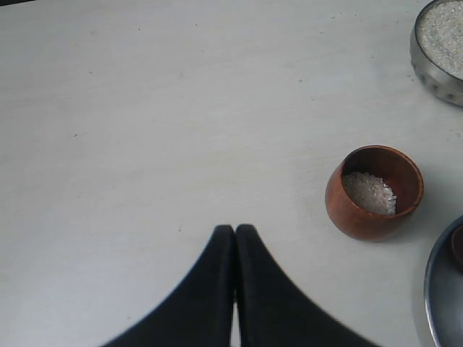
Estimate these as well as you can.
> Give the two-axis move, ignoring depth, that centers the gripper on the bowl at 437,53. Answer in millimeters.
Correction is 219mm to the right and 41mm up.
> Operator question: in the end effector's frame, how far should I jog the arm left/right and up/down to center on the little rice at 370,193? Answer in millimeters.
Move 134mm to the right and 83mm down.
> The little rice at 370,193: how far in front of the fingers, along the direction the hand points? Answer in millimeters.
Still 213mm.
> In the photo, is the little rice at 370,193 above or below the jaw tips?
The little rice at 370,193 appears above the jaw tips in the photo.
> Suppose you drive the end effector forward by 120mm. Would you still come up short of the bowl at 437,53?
yes
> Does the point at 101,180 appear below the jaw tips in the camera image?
No.
